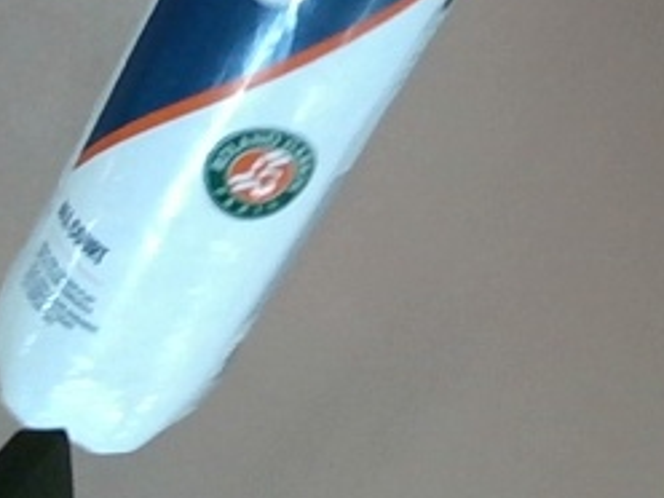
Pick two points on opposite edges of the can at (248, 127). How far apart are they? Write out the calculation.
True size ~ 6.6 cm
Edges: (123, 64), (343, 175)
Size in the image = sqrt((343 - 123)**2 + (175 - 64)**2) = 246 px
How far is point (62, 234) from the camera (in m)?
0.291
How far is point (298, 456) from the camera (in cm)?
40.3
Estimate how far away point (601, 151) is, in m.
0.353
